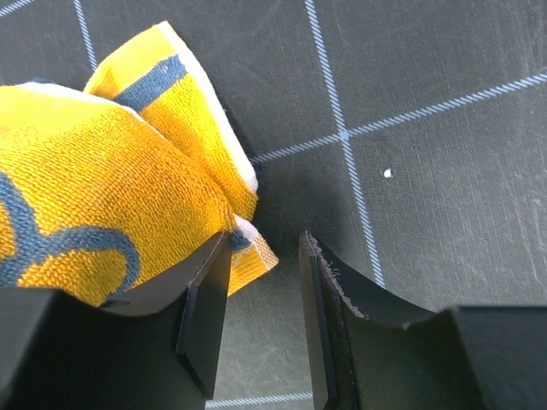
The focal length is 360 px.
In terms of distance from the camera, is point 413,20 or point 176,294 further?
point 413,20

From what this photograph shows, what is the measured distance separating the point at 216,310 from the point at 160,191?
4.7 cm

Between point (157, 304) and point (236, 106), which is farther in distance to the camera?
point (236, 106)

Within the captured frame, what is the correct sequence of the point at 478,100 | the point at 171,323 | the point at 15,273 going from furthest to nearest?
the point at 478,100 > the point at 15,273 > the point at 171,323

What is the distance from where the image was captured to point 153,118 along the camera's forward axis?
157 millimetres

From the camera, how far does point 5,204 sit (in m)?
0.099

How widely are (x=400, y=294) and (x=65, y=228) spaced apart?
0.125 m

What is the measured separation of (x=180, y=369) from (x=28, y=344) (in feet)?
0.155

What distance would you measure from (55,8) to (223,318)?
6.64 inches

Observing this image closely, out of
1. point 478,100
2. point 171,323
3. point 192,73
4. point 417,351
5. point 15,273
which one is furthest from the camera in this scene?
point 192,73

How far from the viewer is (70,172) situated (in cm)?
11.2

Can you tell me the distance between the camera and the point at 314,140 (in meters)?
0.147

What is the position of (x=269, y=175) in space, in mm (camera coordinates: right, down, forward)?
(-2, -13, 153)

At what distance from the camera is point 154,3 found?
0.517 ft

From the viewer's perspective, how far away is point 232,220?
14.4cm

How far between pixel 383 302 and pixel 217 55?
0.407ft

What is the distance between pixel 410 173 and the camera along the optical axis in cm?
14.0

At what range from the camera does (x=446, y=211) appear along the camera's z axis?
0.453ft

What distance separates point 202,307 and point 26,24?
0.178 m

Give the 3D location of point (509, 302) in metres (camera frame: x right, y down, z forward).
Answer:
(0.091, 0.038, 0.136)

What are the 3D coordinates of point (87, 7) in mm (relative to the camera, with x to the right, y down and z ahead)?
(-89, -94, 166)

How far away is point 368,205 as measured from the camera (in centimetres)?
14.5
